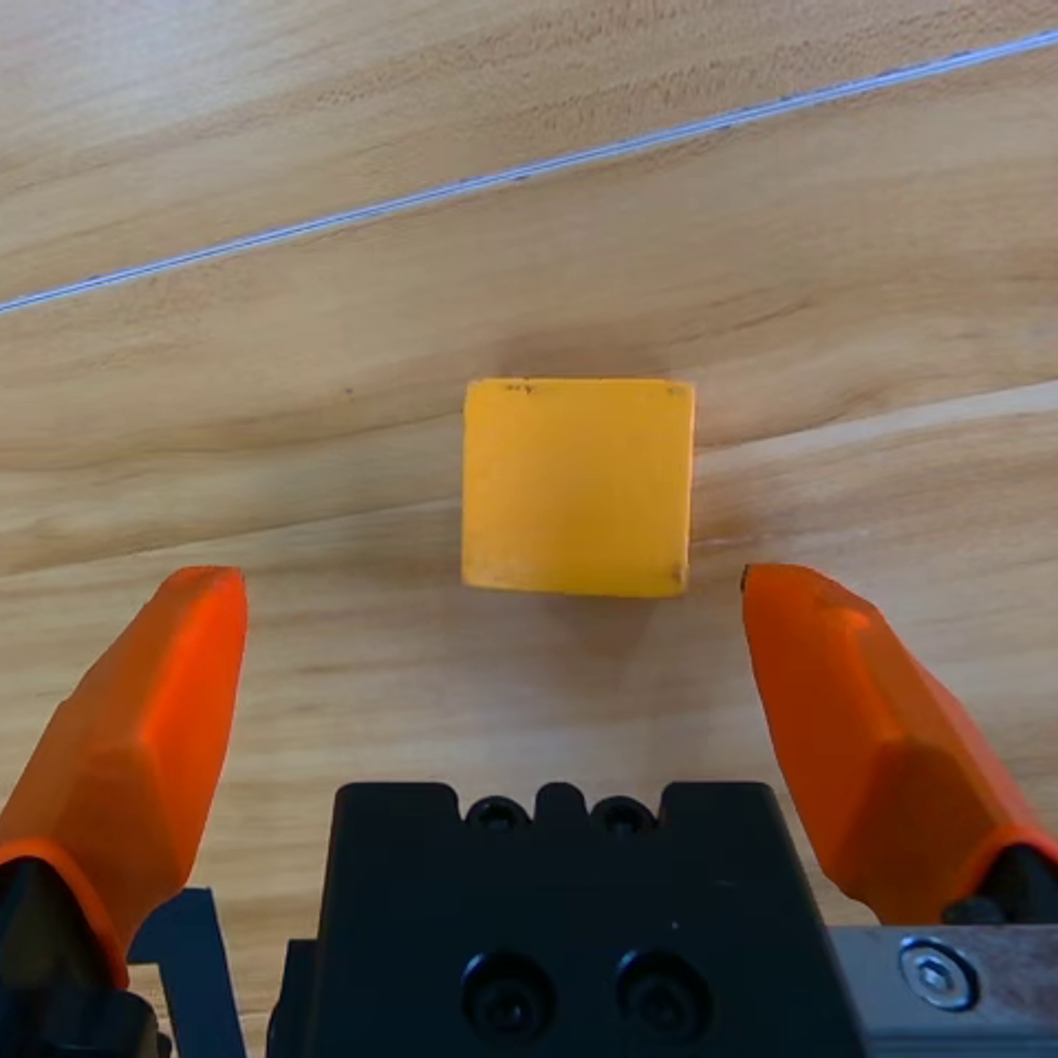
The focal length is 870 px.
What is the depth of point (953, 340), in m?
0.172
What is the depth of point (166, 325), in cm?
20.4
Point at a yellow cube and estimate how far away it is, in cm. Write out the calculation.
Location: (576, 461)
Edges: (463, 482), (690, 489)
Size in pixels = √((690 − 463)² + (489 − 482)²) = 227 px
Real size ≈ 3.9 cm
Distance from the camera = focal length × real size / size in pixels = 870 × 3.9 / 227 = 14.9 cm
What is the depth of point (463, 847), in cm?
7.6
